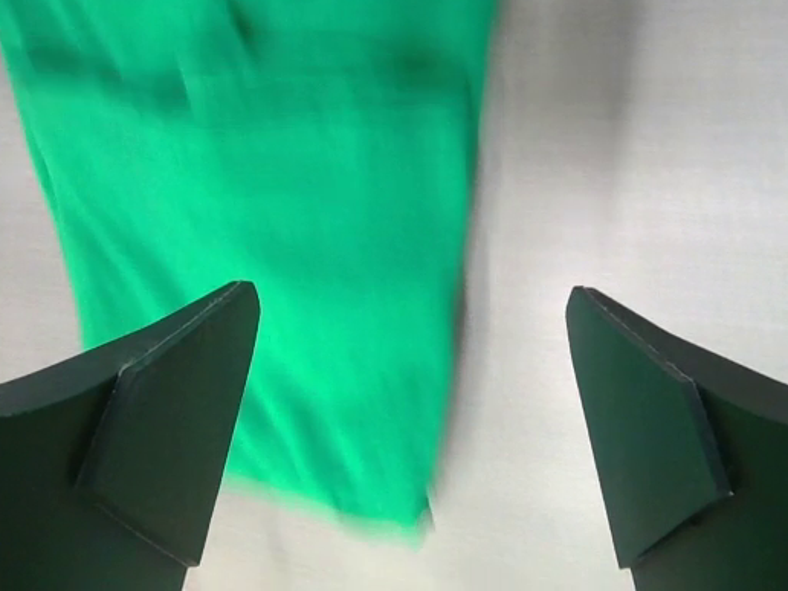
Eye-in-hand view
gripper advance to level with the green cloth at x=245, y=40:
0.112 m
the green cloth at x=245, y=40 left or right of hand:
left
